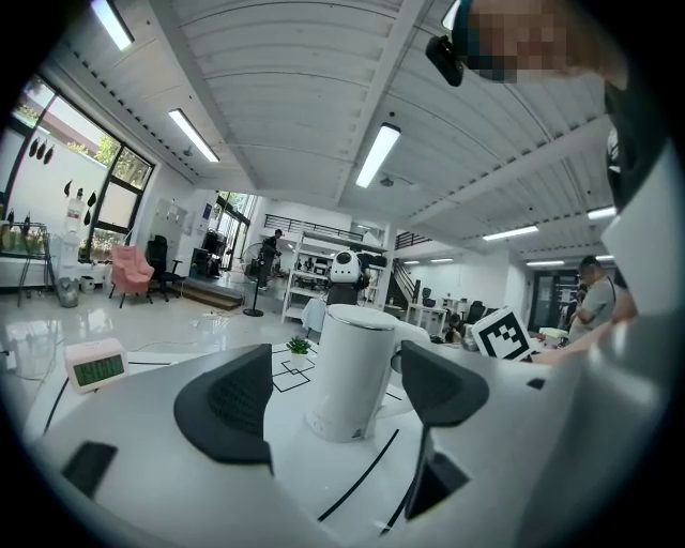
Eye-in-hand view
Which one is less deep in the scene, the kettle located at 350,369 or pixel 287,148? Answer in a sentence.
Measured from the camera, the closer of the kettle located at 350,369 and pixel 287,148 is the kettle located at 350,369.
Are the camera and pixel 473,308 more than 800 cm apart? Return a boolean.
False
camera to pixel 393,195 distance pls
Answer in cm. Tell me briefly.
Pixel 393,195 has a depth from the camera of 298.4 cm.
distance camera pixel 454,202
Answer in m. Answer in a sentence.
From where the picture was taken, pixel 454,202 is about 2.368 m away.
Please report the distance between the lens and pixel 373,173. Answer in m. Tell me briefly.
Pixel 373,173 is at a depth of 1.933 m.
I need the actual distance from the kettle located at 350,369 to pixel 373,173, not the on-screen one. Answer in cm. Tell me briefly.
The kettle located at 350,369 and pixel 373,173 are 226.1 cm apart.
